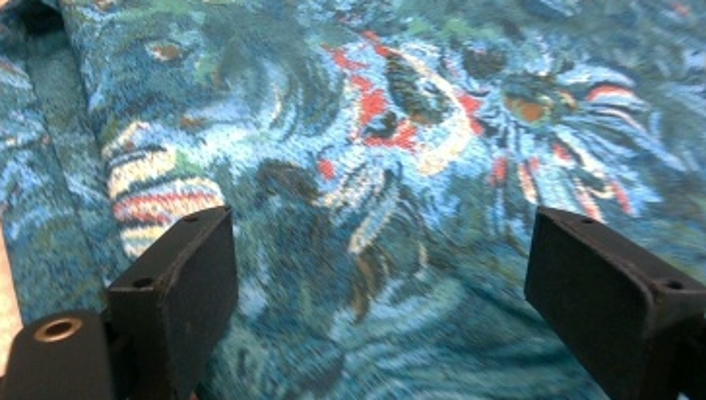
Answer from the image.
In camera coordinates, the spot at pixel (604, 88) has a depth of 0.178 m.
In camera coordinates, the patterned fabric at (394, 171) has a depth of 0.131 m.
In camera coordinates, the spot at pixel (84, 146) has a depth of 0.120 m.
In camera coordinates, the spot at pixel (233, 377) has a depth of 0.087 m.
